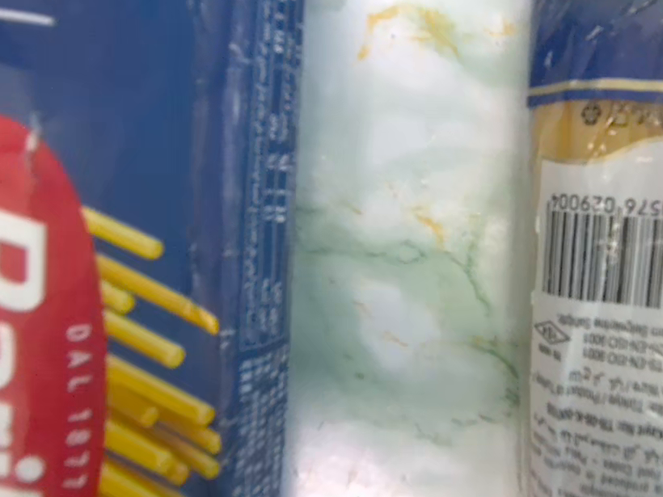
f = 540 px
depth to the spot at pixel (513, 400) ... 13.2 centimeters
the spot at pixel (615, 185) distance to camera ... 9.8 centimeters
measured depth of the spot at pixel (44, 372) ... 9.4 centimeters
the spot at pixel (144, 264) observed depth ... 9.5 centimeters
